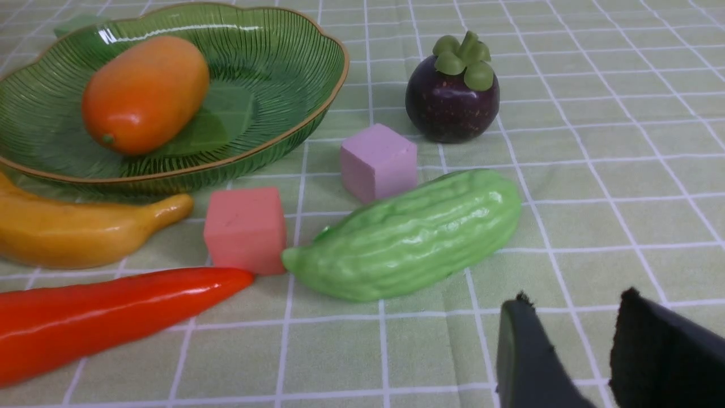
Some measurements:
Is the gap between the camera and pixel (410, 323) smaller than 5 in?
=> no
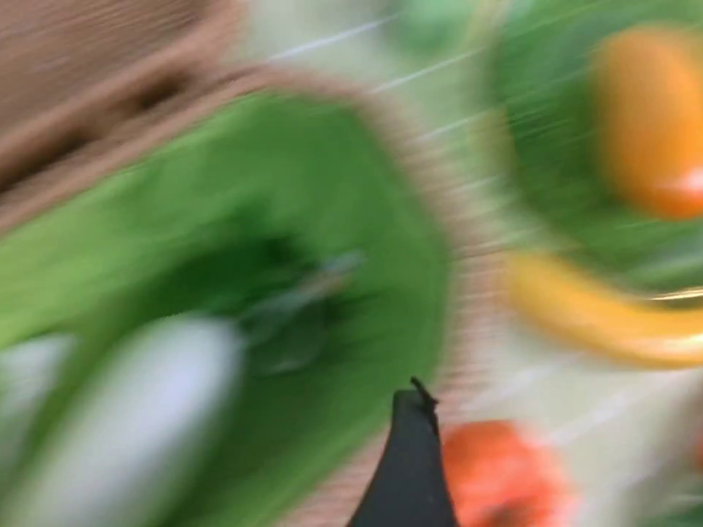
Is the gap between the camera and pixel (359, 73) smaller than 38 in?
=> yes
